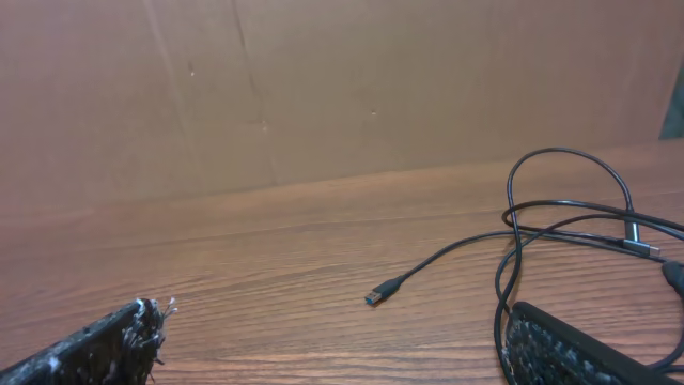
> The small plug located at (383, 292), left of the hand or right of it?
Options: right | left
right
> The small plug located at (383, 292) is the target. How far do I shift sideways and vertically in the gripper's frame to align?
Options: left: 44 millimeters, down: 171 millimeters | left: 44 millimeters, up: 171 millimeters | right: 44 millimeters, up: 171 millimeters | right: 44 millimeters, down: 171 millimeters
right: 44 millimeters, down: 171 millimeters
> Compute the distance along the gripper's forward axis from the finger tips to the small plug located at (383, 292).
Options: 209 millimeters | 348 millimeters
209 millimeters
